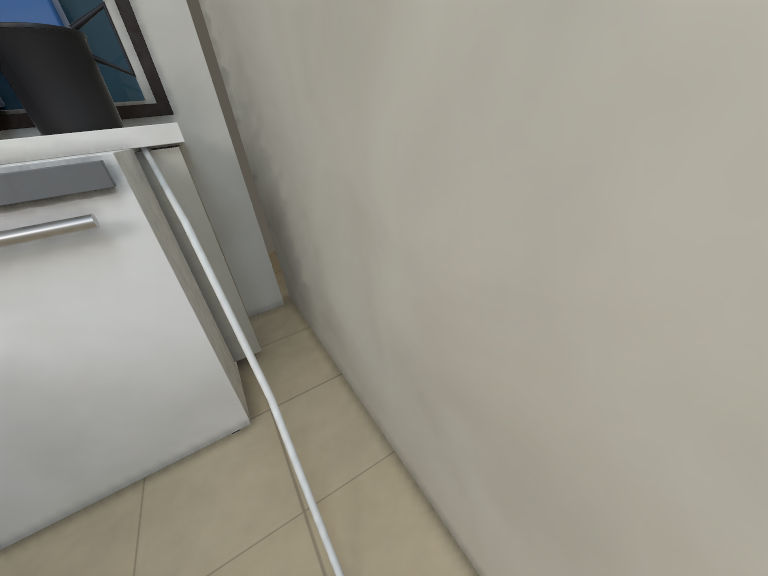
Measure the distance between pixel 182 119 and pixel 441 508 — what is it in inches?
60.97

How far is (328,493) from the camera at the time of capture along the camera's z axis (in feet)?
2.64

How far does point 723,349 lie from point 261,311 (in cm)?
168.9

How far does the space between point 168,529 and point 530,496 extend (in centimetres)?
90.7

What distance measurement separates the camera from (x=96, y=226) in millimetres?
576

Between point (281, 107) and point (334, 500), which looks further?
point (334, 500)

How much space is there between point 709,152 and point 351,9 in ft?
1.29

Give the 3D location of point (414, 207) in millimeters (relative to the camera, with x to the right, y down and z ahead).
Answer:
(39, -103, 384)

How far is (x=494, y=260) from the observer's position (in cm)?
29.8

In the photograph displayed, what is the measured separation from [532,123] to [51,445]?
3.858 feet

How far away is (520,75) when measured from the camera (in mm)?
217

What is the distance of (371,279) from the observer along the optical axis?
1.938 feet

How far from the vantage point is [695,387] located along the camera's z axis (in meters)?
0.19

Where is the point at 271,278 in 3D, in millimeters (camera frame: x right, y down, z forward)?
(-594, -50, 1582)

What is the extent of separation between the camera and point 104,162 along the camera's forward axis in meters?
0.59

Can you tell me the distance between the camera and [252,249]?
1476 millimetres

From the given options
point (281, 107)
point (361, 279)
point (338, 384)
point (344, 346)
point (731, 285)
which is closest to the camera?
point (731, 285)

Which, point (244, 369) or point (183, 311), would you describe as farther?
point (244, 369)

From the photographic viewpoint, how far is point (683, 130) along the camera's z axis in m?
0.16

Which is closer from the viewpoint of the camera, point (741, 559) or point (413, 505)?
point (741, 559)

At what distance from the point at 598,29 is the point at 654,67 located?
1.58 inches

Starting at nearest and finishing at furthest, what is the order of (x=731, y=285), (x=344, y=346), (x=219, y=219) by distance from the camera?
(x=731, y=285), (x=344, y=346), (x=219, y=219)

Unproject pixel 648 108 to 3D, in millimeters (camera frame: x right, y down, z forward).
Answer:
(145, -99, 165)
